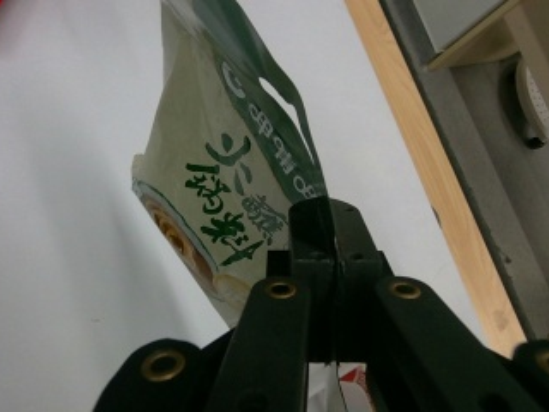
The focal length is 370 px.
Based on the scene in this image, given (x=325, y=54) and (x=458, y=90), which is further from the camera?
(x=458, y=90)

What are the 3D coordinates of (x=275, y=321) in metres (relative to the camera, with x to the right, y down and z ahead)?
(0.000, 0.019, 0.062)

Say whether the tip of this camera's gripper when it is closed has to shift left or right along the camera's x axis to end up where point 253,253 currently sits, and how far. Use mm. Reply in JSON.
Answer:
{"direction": "left", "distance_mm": 21}

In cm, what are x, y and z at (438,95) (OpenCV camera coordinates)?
(65.6, -44.2, 145.8)

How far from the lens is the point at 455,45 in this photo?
135.7 cm

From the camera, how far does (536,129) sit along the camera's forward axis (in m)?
1.577

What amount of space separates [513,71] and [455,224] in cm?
171.6

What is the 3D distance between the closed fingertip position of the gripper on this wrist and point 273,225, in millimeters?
17

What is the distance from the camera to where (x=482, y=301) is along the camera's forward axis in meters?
0.435

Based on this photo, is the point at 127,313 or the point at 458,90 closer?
the point at 127,313

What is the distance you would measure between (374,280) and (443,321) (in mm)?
18

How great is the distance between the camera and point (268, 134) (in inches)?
3.89

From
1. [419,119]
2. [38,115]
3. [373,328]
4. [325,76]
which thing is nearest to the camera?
[373,328]

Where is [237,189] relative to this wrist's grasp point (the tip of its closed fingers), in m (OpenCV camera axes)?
(-0.026, -0.012, 0.014)

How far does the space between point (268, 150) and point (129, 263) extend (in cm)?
20.7

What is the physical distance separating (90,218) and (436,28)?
1519 millimetres

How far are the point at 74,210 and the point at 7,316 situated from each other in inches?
3.03

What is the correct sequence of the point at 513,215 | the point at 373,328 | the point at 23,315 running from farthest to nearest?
the point at 513,215
the point at 23,315
the point at 373,328

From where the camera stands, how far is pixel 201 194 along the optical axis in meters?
0.142

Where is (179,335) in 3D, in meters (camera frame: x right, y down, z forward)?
(-0.069, 0.094, 0.273)

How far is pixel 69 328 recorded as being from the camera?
0.813ft

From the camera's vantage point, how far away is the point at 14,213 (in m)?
0.253

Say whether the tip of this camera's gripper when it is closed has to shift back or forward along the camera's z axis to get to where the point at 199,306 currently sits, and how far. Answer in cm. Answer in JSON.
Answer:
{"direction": "forward", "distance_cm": 17.3}

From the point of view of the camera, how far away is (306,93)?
386 millimetres

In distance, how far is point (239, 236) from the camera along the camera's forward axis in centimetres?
14.0

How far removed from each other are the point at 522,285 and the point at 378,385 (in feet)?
5.253
